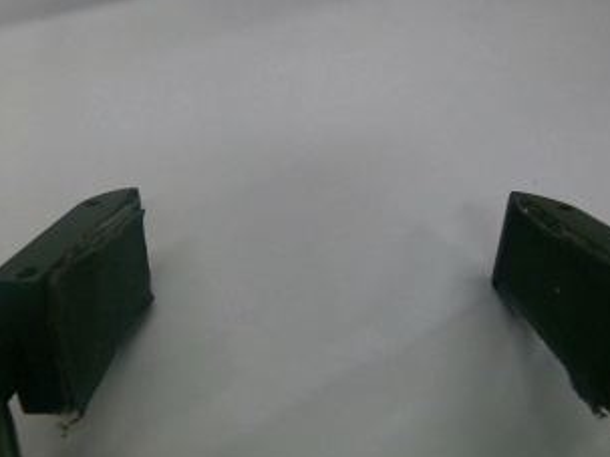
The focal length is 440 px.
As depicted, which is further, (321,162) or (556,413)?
(321,162)

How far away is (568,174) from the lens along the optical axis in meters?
0.129

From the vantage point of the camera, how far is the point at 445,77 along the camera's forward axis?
0.151m

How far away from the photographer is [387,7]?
0.566 feet

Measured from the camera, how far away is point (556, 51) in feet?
0.529

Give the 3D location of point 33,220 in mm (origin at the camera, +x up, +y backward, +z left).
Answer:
(2, -112, 71)

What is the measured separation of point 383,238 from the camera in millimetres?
114

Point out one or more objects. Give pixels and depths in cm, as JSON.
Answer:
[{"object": "bare mat", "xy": [321, 212], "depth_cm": 11.8}]

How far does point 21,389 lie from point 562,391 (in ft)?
0.340

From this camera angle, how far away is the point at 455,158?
0.131 metres

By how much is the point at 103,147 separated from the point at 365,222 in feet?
0.260

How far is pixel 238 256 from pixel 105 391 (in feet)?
0.137

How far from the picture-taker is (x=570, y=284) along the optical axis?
0.075 m

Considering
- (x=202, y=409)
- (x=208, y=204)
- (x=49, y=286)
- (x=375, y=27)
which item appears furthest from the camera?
(x=375, y=27)

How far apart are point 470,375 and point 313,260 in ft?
0.144

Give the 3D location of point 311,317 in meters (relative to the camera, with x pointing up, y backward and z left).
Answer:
(-0.021, -0.102, -0.001)

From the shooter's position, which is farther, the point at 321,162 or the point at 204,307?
the point at 321,162

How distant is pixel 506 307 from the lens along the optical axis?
105 mm
